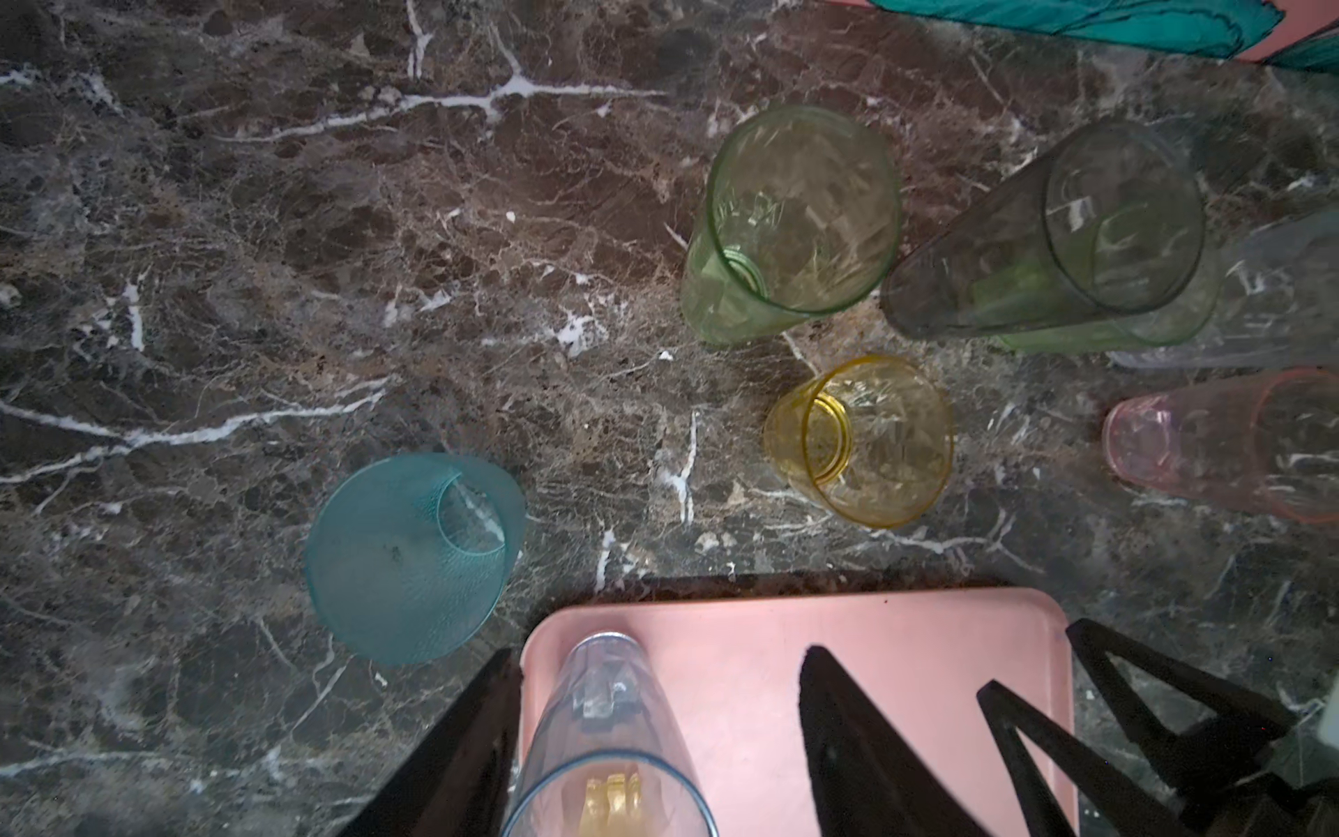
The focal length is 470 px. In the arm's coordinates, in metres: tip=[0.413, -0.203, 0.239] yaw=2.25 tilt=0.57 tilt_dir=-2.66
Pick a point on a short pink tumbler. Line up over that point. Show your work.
Short pink tumbler: pixel (1197, 425)
Going straight down, the gripper lands at: (609, 519)
Gap right in the image ≈ 0.365 m
Gap up in the image ≈ 0.055 m
Image right, in the arm's axes = (cos(yaw), sin(yaw)) = (cos(2.25), sin(2.25)) = (-0.628, 0.778)
Image up, in the arm's axes = (-sin(yaw), cos(yaw)) = (-0.778, -0.628)
Move = gap right × image right + gap up × image up = 0.365 × (-0.628, 0.778) + 0.055 × (-0.778, -0.628) = (-0.272, 0.249) m
New position = tip + move = (0.413, -0.203) + (-0.272, 0.249) = (0.141, 0.046) m
Length of the move = √((-0.272)² + 0.249²) = 0.369 m
Lined up already (within 0.02 m)? 0.369 ≥ 0.02, so no
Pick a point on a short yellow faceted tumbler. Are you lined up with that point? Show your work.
Short yellow faceted tumbler: pixel (858, 431)
Going straight down, the gripper lands at: (609, 519)
Gap right in the image ≈ 0.177 m
Gap up in the image ≈ 0.055 m
Image right, in the arm's axes = (cos(yaw), sin(yaw)) = (cos(2.25), sin(2.25)) = (-0.628, 0.778)
Image up, in the arm's axes = (-sin(yaw), cos(yaw)) = (-0.778, -0.628)
Move = gap right × image right + gap up × image up = 0.177 × (-0.628, 0.778) + 0.055 × (-0.778, -0.628) = (-0.154, 0.103) m
New position = tip + move = (0.413, -0.203) + (-0.154, 0.103) = (0.259, -0.100) m
Length of the move = √((-0.154)² + 0.103²) = 0.185 m
Lined up (within 0.02 m)? 0.185 ≥ 0.02, so no
